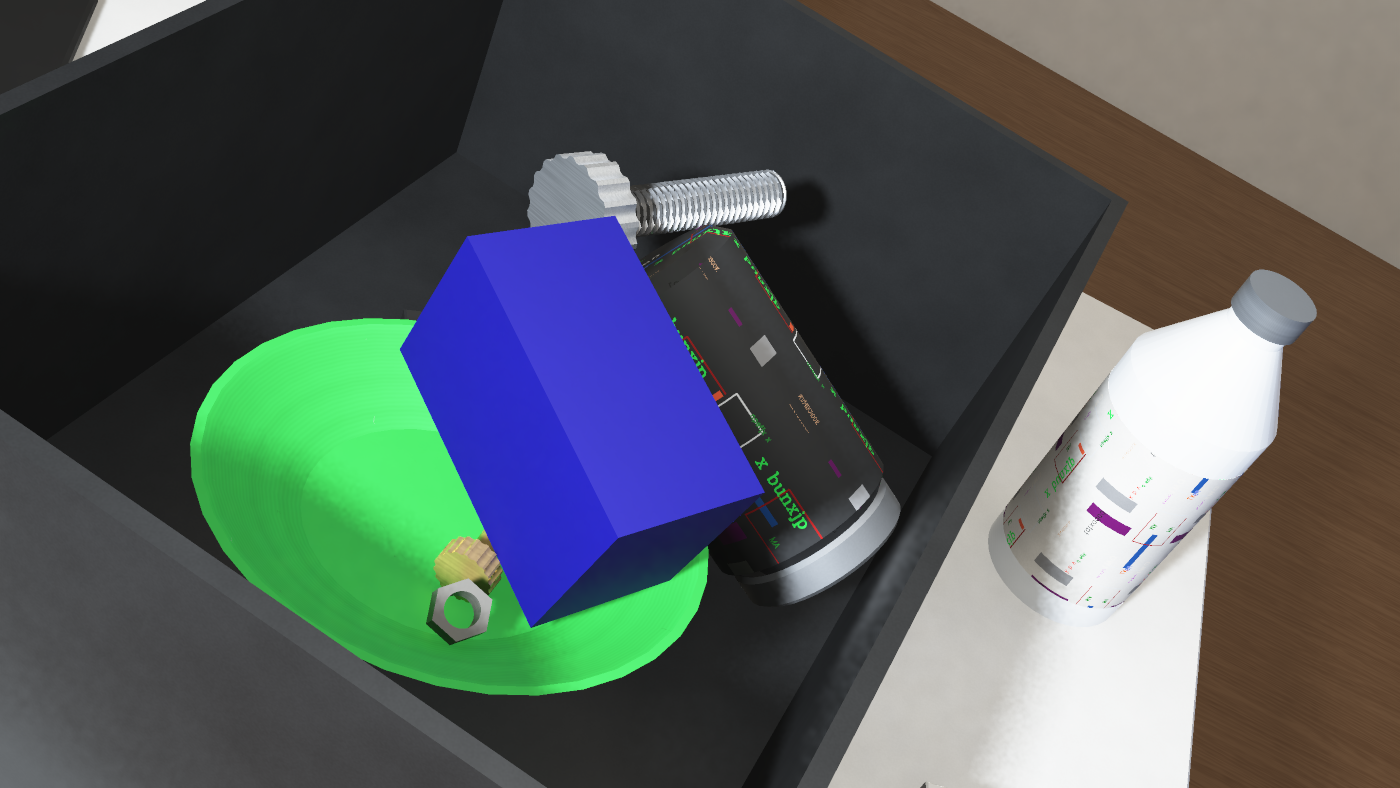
I'm wondering how far the block at column 575, row 415 is from the bottle at column 1149, row 455. Answer in centimeters. Roughly is fine. Return JSON. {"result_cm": 30}
How much is the distance from pixel column 483, row 703 to pixel column 189, row 288 in centimeters? Roughly is fine. Return JSON. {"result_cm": 20}
What depth would a depth sensor at the camera report for the block at column 575, row 415 in centimeters? Roughly is fine. Return JSON. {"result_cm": 41}
Which lies at the greater depth: the bottle at column 1149, row 455 or the nut at column 474, row 599? Return JSON. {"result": "bottle"}
how far away is the bolt at column 652, row 204 from the camera in this shot
Answer in centimeters. Roughly is fine. Return JSON. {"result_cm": 55}
Is it the case that pixel column 1099, row 696 lies farther from the camera than pixel column 116, row 603? Return JSON. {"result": true}
